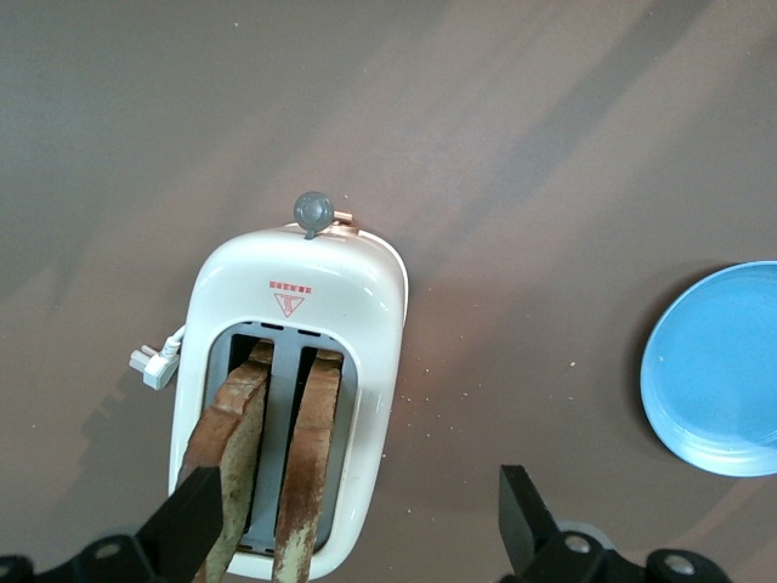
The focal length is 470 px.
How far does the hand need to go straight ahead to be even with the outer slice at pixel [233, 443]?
68 millimetres.
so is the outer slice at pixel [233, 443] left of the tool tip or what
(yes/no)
Yes.
